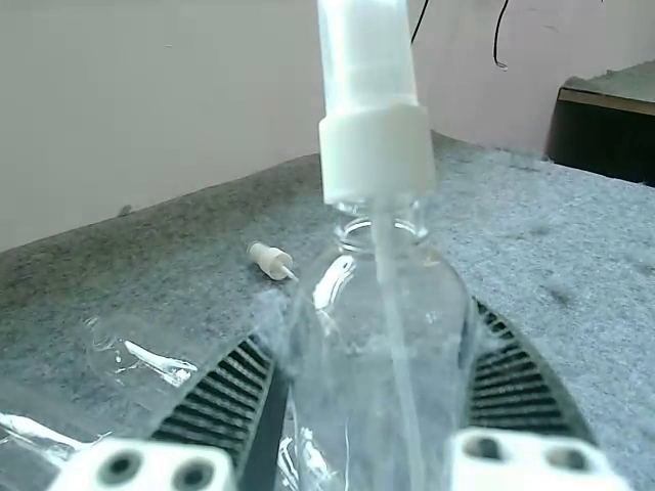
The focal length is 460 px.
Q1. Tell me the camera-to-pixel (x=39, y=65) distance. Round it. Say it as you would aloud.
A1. forty-one centimetres

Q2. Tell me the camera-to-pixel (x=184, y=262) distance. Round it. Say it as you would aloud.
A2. forty-four centimetres

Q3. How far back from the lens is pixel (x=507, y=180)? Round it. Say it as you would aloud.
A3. sixty-seven centimetres

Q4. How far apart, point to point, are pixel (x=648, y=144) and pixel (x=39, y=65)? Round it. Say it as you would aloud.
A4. one hundred thirty-nine centimetres

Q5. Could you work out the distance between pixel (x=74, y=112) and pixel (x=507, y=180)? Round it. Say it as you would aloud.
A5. fifty-five centimetres

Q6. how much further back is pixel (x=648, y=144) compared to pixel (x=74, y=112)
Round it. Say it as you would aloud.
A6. seventy-nine centimetres

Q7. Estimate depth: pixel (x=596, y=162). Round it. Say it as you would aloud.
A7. one hundred thirty-three centimetres

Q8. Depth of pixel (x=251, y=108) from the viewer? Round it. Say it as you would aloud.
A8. fifty-eight centimetres

